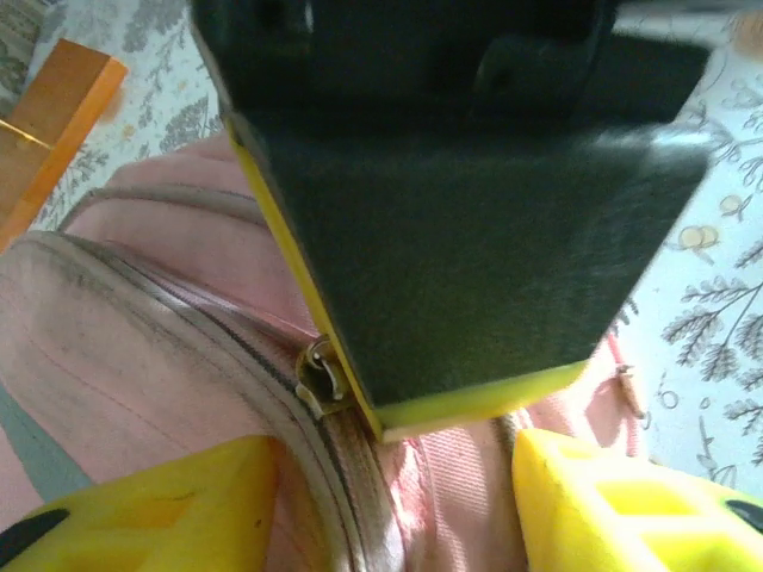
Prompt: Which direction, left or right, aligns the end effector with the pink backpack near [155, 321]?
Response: left

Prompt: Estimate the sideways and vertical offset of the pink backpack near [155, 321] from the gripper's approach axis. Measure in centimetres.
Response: 5.3 to the left and 2.0 up

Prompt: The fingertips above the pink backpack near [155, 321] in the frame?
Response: no

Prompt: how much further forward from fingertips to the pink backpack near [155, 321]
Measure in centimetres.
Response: 2.0

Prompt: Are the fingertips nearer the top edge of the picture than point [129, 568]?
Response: yes

